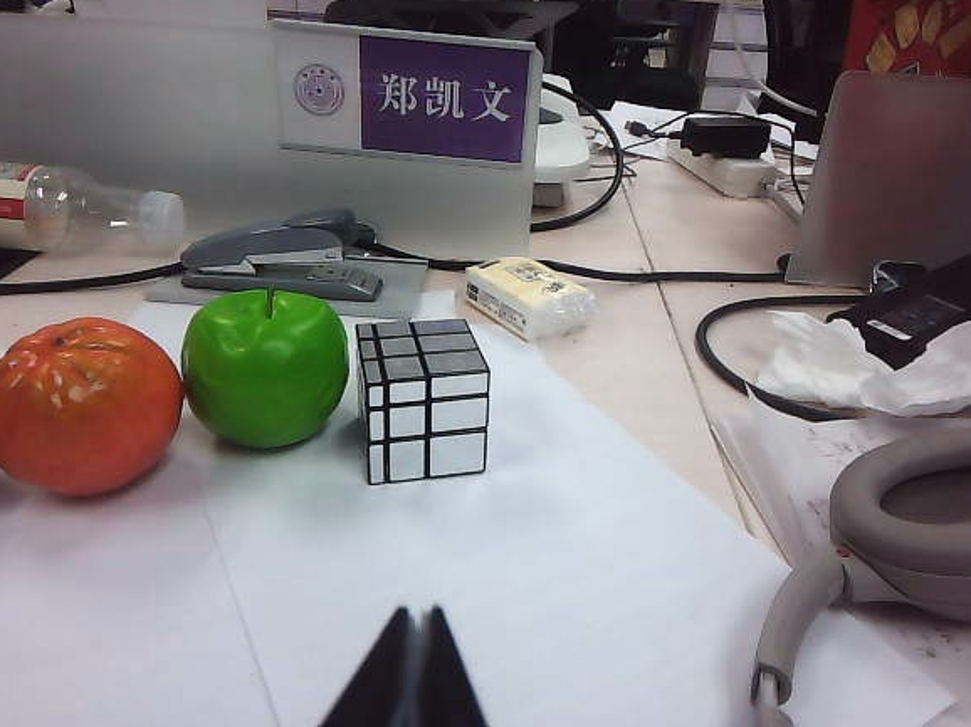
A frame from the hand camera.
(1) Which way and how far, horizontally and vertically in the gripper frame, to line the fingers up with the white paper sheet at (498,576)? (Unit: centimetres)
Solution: right by 1.0 centimetres, down by 17.5 centimetres
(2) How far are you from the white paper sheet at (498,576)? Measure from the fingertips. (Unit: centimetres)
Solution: 23.3 centimetres
